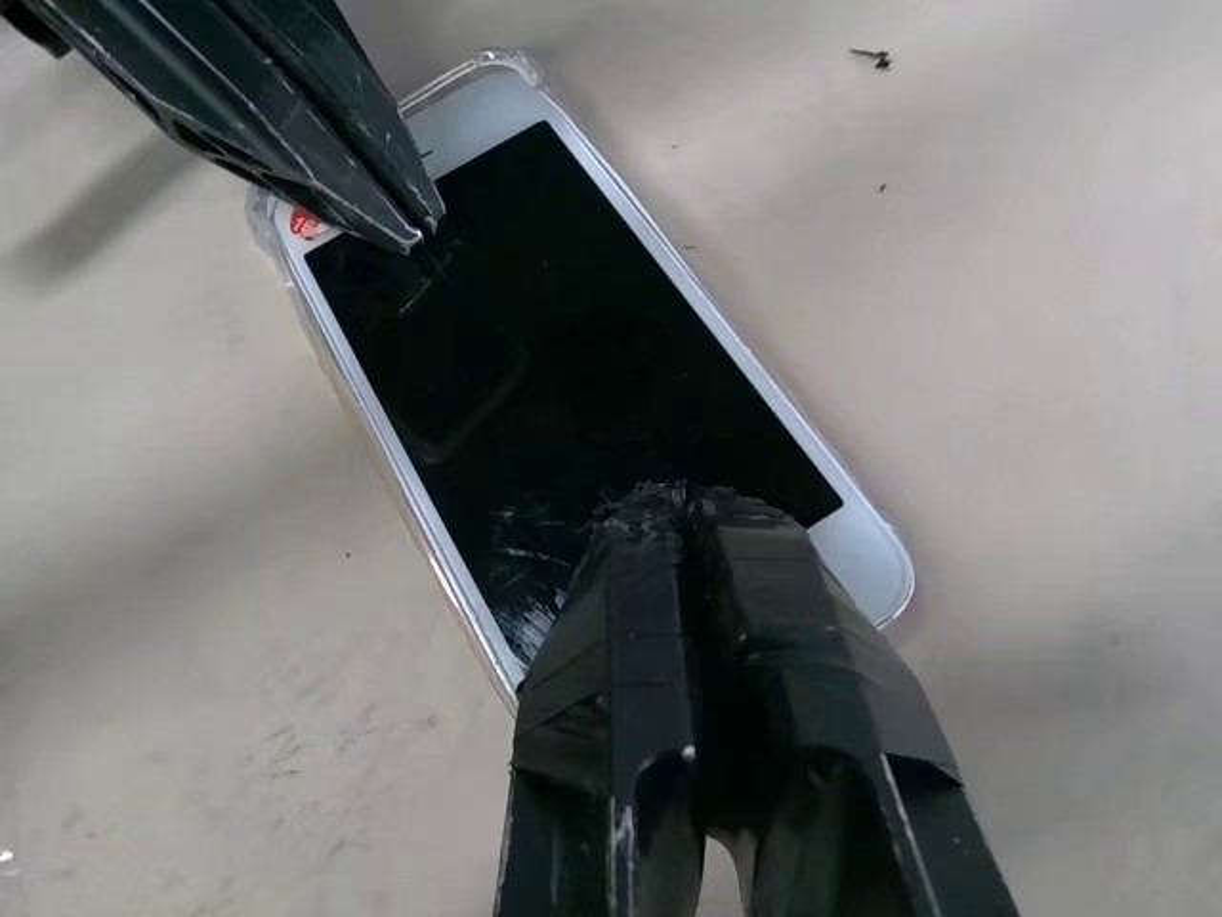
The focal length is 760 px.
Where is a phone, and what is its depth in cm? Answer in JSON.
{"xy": [537, 363], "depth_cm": 12.3}
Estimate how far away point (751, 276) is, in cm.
12.7
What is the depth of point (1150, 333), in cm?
11.5
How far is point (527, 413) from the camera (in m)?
0.12
